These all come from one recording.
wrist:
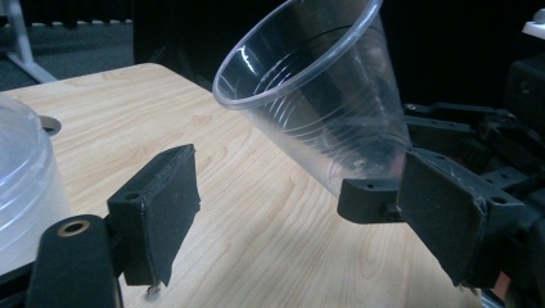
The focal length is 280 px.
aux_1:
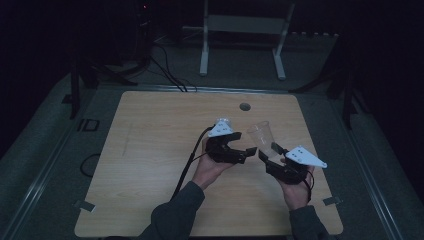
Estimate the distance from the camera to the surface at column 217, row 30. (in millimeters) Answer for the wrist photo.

About 1190 millimetres from the camera.

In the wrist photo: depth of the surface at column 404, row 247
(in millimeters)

Roughly 334 millimetres from the viewpoint.

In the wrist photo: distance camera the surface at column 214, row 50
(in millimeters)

The surface at column 214, row 50 sits about 1248 millimetres away.

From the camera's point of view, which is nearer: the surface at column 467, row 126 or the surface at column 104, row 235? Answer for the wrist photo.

Going with the surface at column 104, row 235.

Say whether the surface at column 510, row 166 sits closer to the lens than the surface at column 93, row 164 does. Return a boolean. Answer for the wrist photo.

true

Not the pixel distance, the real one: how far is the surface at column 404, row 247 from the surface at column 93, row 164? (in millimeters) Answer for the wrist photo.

I'd say 366 millimetres.

